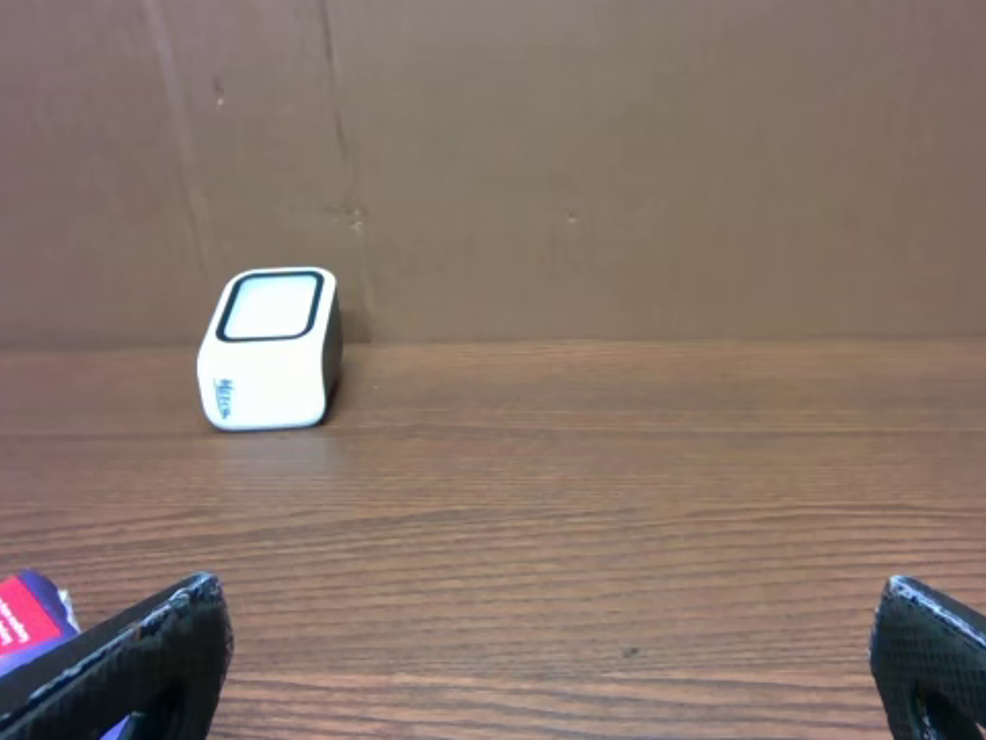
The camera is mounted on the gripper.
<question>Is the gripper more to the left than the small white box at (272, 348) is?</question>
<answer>no</answer>
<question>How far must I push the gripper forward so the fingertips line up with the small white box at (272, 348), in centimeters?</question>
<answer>Estimated 37 cm.</answer>
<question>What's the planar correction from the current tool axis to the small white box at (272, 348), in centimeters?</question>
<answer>Go 20 cm to the left and 12 cm down.</answer>
